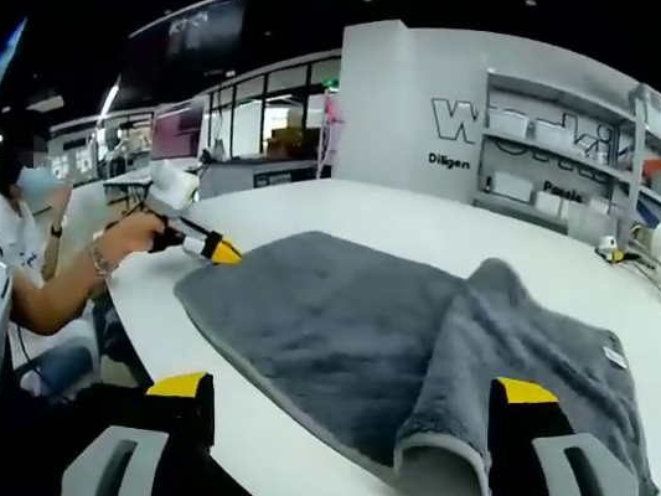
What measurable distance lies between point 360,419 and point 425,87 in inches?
123.61

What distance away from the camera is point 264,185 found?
260.5 centimetres

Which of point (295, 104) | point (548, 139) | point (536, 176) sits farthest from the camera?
point (295, 104)

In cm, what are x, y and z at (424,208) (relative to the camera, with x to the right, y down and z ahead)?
(34.0, -14.4, 90.0)

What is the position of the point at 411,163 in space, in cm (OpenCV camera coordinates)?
(90.7, -97.8, 278.1)

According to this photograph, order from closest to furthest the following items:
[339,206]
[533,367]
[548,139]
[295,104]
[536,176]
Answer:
[533,367], [339,206], [548,139], [536,176], [295,104]

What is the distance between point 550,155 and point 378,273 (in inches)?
110.90

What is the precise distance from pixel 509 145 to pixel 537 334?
271.7cm

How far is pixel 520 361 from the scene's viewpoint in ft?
0.682

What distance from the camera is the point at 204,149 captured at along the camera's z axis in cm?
290.0

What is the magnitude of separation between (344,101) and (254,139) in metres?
2.470

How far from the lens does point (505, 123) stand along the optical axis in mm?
1850

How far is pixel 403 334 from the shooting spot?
25.6cm

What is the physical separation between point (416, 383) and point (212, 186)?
10.333 ft

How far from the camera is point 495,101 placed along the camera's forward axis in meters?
2.033

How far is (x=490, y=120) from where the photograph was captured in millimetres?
1943

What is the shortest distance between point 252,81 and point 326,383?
560.3 cm

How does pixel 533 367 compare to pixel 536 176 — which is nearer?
pixel 533 367

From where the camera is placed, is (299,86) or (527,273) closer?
(527,273)

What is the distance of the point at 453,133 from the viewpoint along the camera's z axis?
2437mm

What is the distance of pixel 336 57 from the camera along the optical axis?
3.321 metres

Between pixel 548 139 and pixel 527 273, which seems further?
pixel 548 139

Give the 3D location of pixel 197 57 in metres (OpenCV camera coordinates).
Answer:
(-2.666, -3.779, 3.653)
